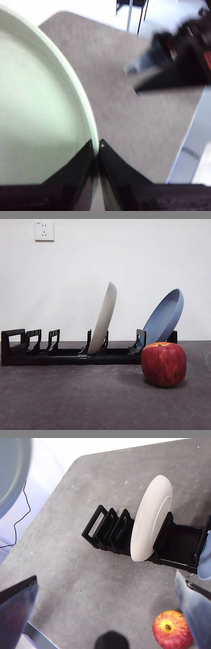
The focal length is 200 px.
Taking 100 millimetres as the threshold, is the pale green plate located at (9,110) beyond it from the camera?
yes

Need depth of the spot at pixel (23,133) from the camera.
Somewhere near 164 millimetres.

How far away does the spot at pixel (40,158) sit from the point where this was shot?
The camera is 164 millimetres from the spot at pixel (40,158).

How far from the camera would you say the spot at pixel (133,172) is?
Its depth is about 90 millimetres.

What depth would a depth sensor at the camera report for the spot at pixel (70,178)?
The spot at pixel (70,178) sits about 82 millimetres away.

